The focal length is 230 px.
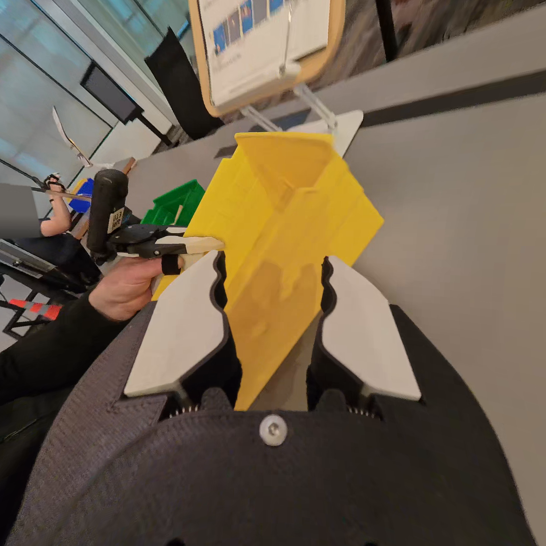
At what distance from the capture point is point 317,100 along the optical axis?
40.3 centimetres

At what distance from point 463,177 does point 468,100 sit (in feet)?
0.48

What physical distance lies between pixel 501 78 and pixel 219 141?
79.7cm

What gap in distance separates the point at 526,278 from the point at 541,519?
18.1 cm

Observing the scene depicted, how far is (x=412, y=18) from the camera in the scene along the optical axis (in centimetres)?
170.4

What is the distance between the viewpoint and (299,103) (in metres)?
0.64

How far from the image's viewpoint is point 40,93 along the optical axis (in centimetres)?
368.2

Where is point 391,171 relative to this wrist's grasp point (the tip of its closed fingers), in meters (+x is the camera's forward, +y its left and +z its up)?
(0.212, -0.183, 0.147)

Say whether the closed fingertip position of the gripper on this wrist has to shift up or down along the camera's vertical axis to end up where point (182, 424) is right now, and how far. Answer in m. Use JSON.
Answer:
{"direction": "down", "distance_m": 0.043}

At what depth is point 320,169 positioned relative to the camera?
7.75 inches

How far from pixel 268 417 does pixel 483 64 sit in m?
0.56

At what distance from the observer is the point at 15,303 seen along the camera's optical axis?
2310 mm

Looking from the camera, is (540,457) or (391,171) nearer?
(540,457)

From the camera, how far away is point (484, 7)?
1.34 metres

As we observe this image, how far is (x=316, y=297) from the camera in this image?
200 mm

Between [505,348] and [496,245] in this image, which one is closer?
[505,348]

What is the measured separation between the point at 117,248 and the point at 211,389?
319mm

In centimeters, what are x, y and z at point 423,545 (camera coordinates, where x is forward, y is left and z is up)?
(3.6, -2.4, -4.3)

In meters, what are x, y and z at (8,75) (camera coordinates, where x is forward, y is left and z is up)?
(3.430, 3.957, 2.953)

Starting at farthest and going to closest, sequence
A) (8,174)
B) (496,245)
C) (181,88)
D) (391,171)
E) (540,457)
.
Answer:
(8,174) > (181,88) > (391,171) > (496,245) > (540,457)

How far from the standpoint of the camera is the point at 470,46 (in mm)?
377

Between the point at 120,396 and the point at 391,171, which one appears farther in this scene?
the point at 391,171

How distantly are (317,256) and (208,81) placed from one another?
0.50 metres

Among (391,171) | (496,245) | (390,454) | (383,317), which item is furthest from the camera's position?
(391,171)

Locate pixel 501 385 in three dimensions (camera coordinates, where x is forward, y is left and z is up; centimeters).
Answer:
(19.3, -19.2, -9.5)

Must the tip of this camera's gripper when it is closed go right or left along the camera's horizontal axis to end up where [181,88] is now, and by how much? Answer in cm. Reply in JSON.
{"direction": "left", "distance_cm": 52.0}

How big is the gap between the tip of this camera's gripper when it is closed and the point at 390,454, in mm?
110
